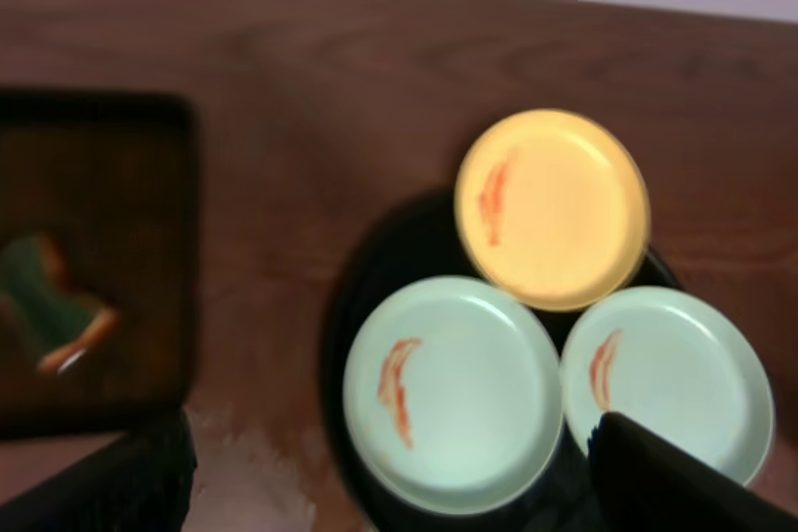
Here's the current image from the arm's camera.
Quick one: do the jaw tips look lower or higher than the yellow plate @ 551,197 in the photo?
lower
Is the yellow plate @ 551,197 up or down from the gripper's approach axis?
down
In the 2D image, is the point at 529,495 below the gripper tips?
yes
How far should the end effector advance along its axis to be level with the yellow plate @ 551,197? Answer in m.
about 0.366 metres
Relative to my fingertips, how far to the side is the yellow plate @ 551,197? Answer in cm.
right 15.1 centimetres
